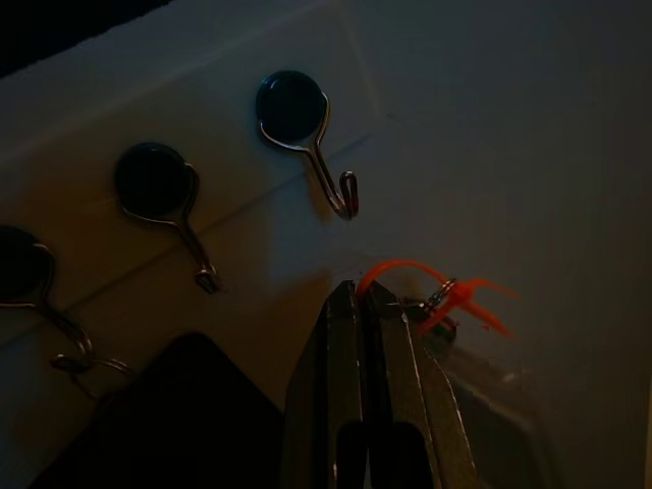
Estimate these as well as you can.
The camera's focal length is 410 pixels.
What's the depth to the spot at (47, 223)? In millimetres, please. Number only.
99
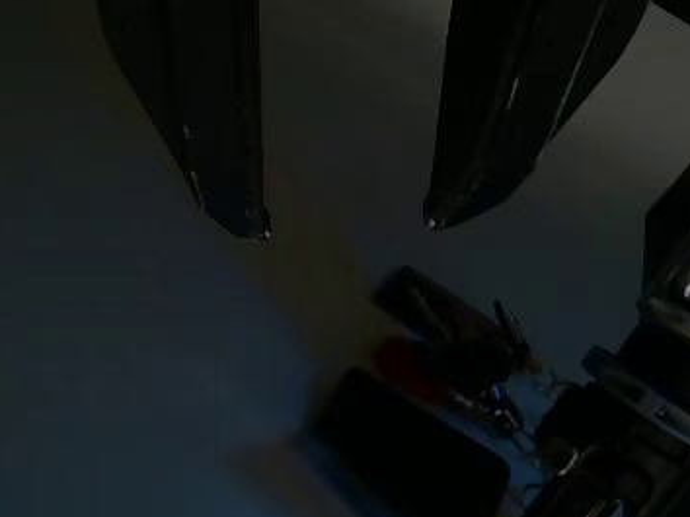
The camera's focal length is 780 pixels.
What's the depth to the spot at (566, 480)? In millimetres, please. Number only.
333
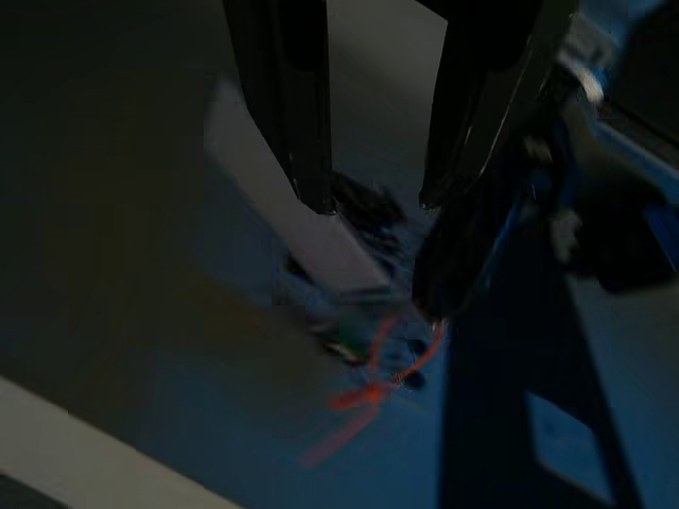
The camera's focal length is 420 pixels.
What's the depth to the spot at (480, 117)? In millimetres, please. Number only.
73
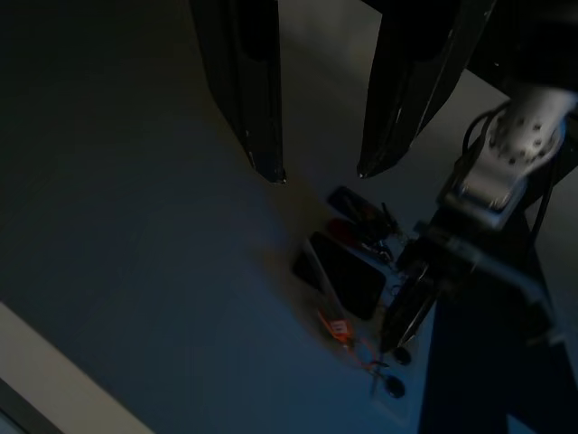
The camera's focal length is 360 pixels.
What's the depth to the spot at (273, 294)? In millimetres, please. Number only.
375
